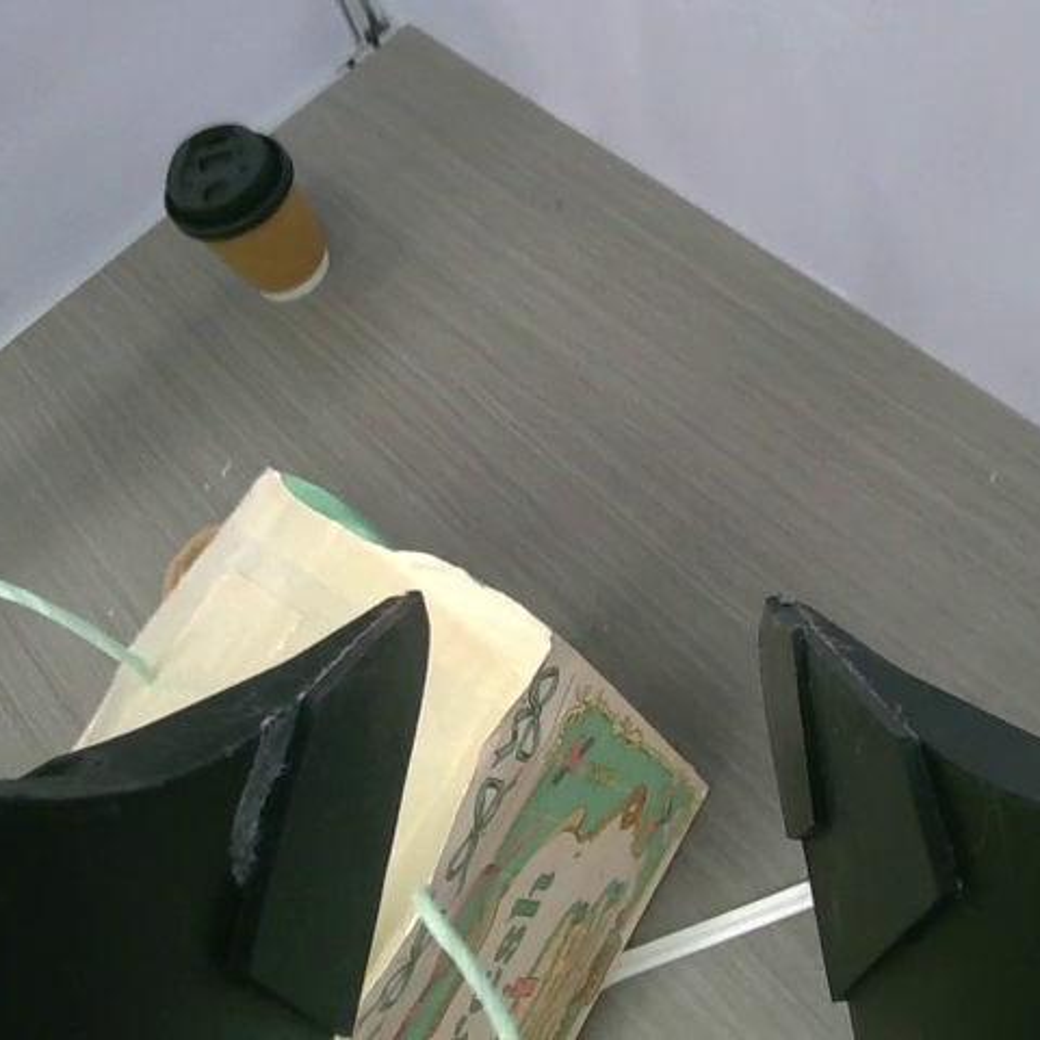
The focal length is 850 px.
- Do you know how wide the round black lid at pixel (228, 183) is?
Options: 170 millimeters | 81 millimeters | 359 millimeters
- 81 millimeters
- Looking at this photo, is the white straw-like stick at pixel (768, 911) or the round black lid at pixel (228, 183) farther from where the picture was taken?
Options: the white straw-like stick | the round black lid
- the round black lid
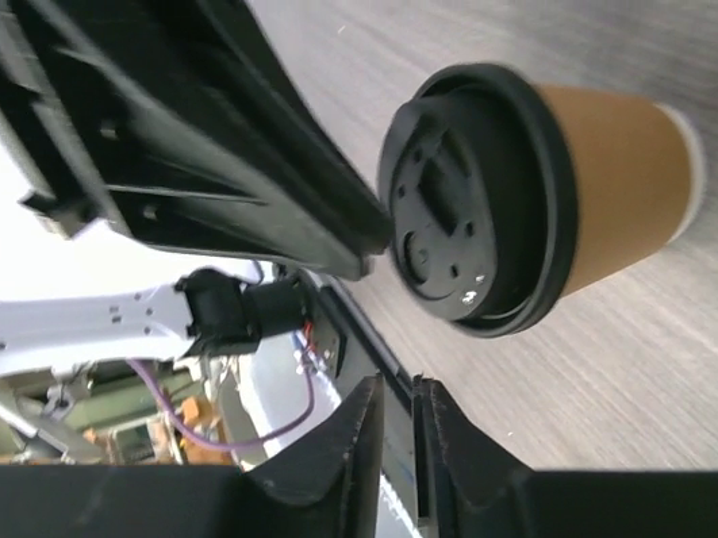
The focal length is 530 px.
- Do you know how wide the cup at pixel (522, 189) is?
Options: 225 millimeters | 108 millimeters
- 108 millimeters
